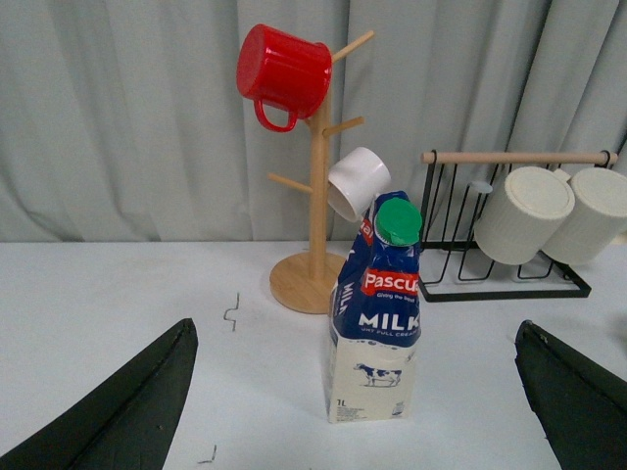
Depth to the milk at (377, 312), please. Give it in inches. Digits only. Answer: 10.8
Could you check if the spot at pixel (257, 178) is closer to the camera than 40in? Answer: Yes
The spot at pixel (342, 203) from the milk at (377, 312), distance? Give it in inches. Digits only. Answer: 8.7
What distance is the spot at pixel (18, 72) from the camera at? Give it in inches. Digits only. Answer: 17.6
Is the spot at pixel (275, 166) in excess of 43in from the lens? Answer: No
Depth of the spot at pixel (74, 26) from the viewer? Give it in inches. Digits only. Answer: 16.8
